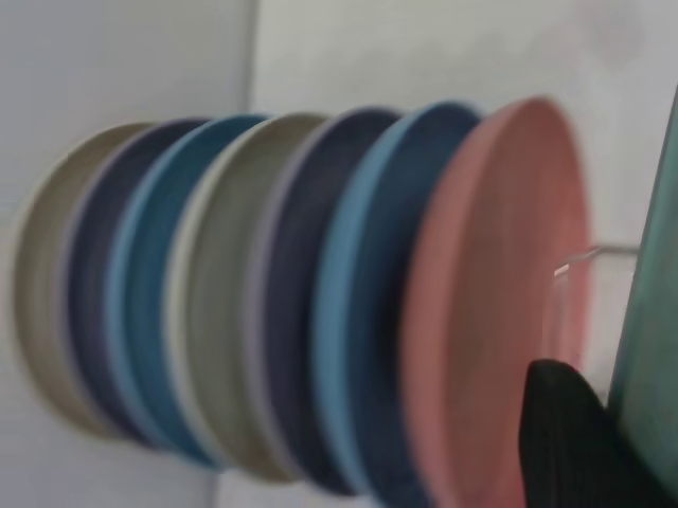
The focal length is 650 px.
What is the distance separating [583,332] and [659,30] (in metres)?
0.18

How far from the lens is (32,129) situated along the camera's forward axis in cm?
38.1

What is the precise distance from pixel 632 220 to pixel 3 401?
375 mm

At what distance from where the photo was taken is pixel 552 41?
0.40m

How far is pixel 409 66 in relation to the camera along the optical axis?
1.456 feet

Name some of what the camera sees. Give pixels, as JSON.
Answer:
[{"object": "green plate", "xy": [656, 350]}, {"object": "rack wire", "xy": [599, 253]}]

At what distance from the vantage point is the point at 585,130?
1.276 feet

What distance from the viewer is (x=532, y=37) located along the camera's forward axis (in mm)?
408

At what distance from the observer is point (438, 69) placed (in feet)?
1.43

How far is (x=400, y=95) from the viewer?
0.45m

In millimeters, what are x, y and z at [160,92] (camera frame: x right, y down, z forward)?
(-131, -120, 463)

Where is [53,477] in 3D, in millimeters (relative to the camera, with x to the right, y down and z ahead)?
(-182, 135, 407)

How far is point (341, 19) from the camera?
0.47 meters

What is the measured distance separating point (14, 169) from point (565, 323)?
1.051ft

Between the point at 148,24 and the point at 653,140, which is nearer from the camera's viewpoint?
the point at 653,140

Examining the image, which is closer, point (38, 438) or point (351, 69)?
point (38, 438)

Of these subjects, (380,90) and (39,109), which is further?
(380,90)
